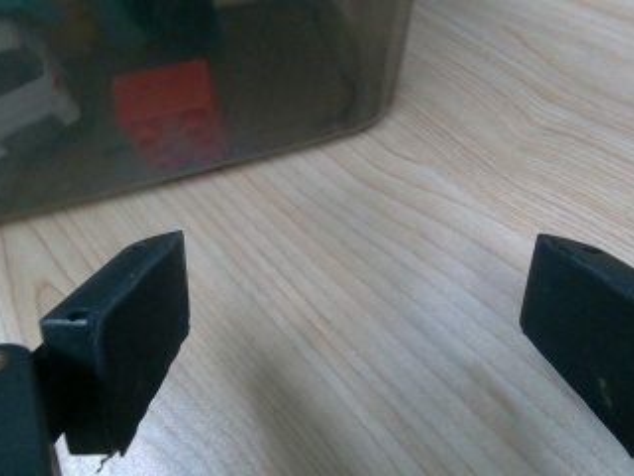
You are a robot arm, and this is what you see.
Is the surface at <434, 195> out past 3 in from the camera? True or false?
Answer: True
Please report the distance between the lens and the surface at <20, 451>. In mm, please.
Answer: 46 mm
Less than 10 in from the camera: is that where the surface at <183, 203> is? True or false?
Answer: True
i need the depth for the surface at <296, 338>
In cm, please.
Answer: 12.5 cm
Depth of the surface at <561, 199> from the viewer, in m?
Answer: 0.148 m
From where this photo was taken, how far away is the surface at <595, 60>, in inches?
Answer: 7.4 in
